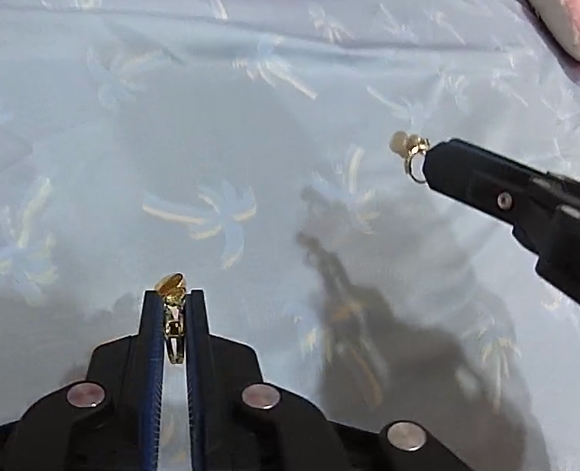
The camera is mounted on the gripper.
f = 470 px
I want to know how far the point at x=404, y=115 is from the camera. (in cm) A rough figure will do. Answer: 31 centimeters
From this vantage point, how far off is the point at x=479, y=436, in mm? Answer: 204 millimeters
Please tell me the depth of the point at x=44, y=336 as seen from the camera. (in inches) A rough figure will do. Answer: 6 inches
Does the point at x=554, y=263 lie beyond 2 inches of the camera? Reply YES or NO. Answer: YES
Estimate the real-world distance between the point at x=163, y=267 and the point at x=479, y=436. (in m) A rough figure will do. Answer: 0.17 meters
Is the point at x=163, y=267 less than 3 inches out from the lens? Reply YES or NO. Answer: NO
